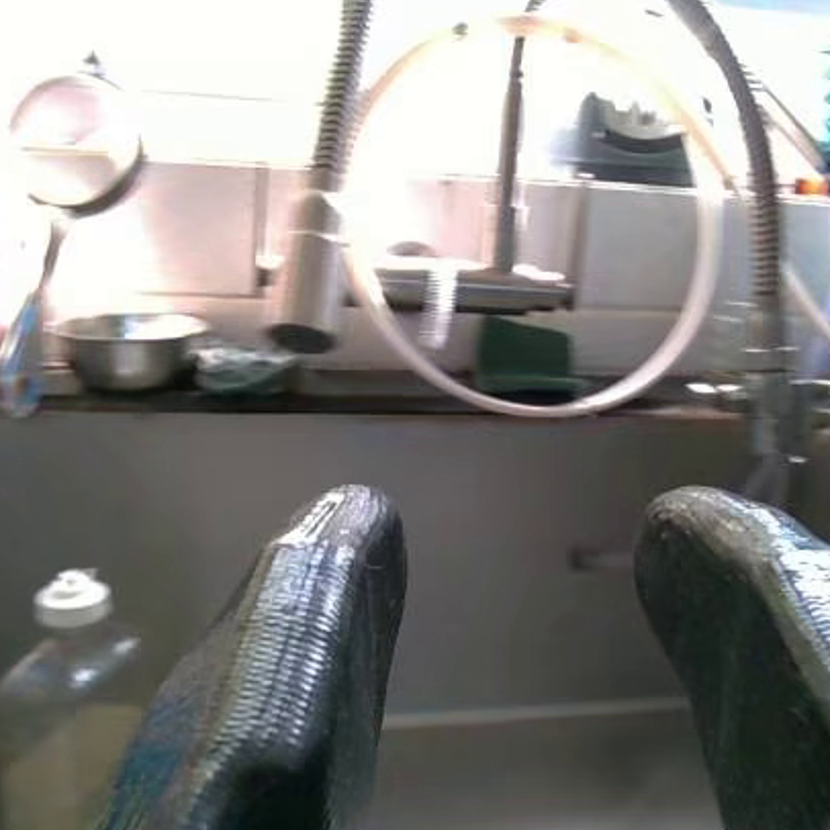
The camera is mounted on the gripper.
width of the steel bowl at 115,354 in scene (cm): 6.5
the bottle at 70,702 distance to camera (cm): 37.7
